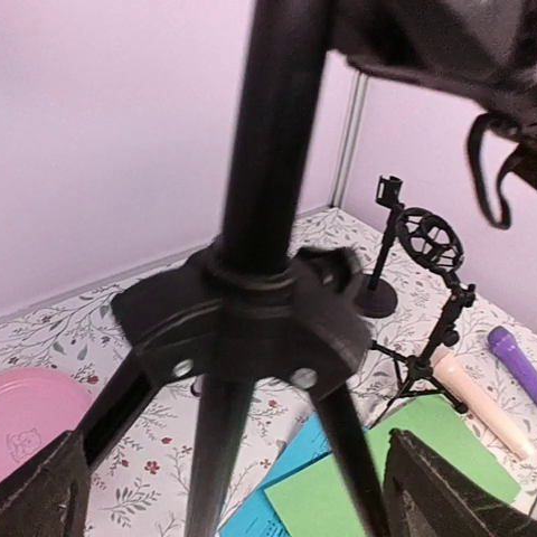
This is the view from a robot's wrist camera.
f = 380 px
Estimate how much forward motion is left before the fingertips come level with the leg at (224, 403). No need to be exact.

approximately 2cm

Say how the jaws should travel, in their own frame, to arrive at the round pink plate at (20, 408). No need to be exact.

left: 27cm, down: 25cm, forward: 22cm

